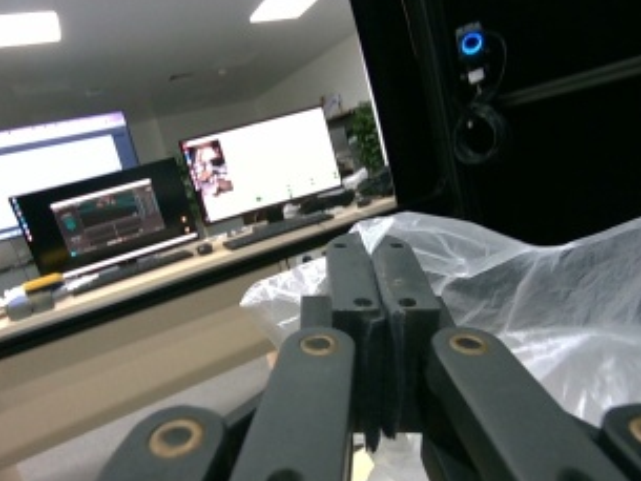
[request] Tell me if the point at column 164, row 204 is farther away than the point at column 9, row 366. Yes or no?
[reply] Yes.
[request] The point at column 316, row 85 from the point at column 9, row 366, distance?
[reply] Around 16.3 feet.
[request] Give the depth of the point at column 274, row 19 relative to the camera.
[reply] Around 15.1 feet.
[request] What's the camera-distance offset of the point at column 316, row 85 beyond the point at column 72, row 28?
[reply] Around 6.1 feet.
